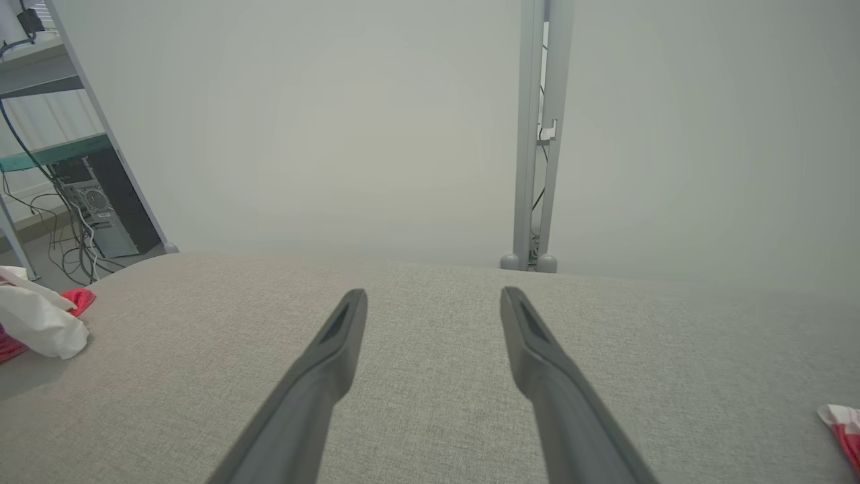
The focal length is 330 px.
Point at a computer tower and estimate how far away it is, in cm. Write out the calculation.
Position in the image: (91, 175)
Endpoints: (80, 157), (130, 254)
Size in pixels = sqrt((130 - 80)^2 + (254 - 157)^2) = 109 px
True size: about 44.7 cm
Distance = focal length * true size / size in pixels = 330 * 44.7 / 109 = 135.3 cm
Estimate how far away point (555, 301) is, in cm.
35.7
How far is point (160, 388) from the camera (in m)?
0.283
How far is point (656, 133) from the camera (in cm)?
53.0
